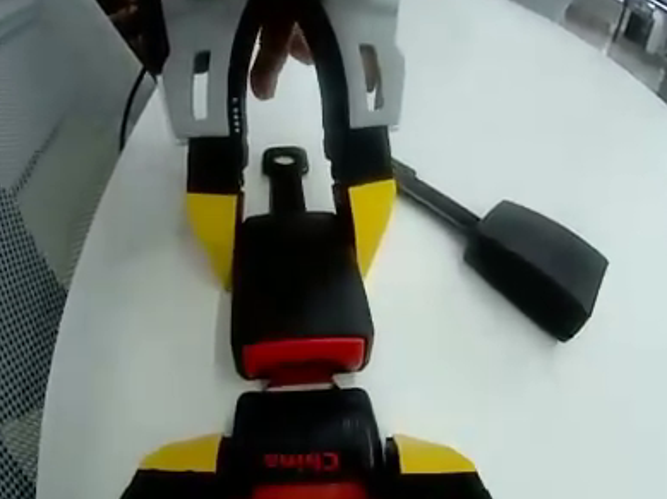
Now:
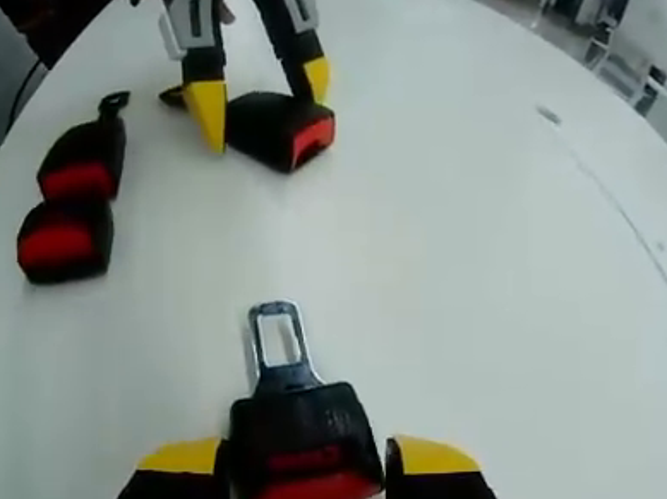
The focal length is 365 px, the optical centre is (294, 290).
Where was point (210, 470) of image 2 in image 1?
on the gripper
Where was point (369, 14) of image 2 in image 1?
[522, 64]
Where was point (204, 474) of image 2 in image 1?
on the gripper
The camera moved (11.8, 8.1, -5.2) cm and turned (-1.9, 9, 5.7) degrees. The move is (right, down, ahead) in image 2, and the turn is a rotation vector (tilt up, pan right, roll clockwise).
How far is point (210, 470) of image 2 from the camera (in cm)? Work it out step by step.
In image 1: it moves with the camera, so can't triangulate
Depth ≈ 8.7 cm
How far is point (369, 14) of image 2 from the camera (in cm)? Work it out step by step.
In image 1: (522, 64)
Lens distortion: too large to triangulate
Depth ≈ 47.9 cm
